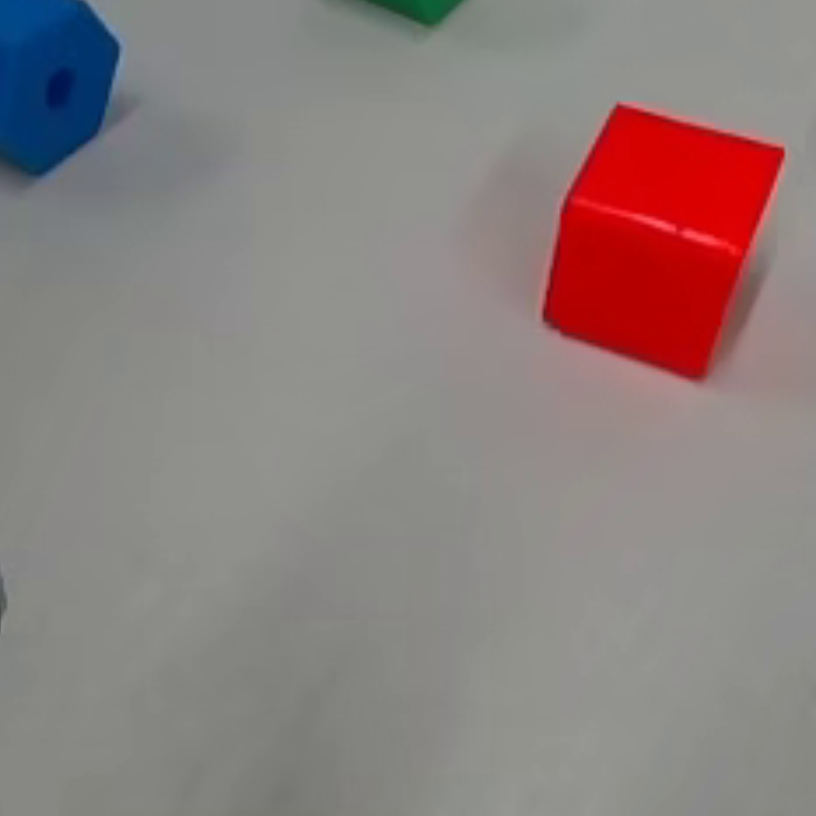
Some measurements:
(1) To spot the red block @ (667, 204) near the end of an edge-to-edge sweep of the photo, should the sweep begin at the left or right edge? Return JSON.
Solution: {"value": "left"}
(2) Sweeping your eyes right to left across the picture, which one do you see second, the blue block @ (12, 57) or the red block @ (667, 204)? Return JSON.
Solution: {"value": "the blue block"}
